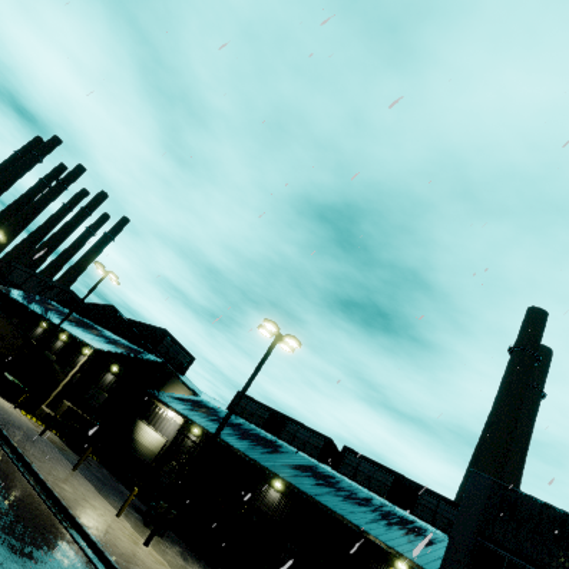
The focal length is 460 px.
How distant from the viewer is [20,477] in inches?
650

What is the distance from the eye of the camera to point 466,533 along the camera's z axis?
72.1ft

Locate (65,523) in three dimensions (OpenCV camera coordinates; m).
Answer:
(-6.71, 7.13, 15.08)

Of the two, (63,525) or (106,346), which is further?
(106,346)

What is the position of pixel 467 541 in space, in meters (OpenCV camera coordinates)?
(7.84, 10.79, 21.81)

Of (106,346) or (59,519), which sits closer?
(59,519)

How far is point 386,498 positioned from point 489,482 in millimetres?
13280

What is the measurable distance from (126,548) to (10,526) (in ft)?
19.4

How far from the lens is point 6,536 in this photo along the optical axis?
11.2m

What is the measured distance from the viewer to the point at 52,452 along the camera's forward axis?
2359 cm

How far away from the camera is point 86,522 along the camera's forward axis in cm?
1607

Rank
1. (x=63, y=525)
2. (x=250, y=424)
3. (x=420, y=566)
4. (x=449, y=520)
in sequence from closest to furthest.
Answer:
(x=63, y=525), (x=420, y=566), (x=449, y=520), (x=250, y=424)

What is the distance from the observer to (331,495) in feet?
94.6

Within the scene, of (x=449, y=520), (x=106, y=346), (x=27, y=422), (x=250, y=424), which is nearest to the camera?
(x=27, y=422)

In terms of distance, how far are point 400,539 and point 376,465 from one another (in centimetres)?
1036

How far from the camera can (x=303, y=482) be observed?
29.2 m

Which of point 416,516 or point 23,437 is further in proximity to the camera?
point 416,516

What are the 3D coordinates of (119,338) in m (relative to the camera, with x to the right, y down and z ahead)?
(-15.05, 4.68, 42.55)

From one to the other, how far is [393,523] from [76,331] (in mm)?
26494

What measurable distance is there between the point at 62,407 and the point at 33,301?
18.6 m

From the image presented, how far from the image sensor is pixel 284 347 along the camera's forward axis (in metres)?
23.5

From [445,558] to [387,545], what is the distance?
3.21 metres

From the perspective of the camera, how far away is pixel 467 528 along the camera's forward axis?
22068 mm
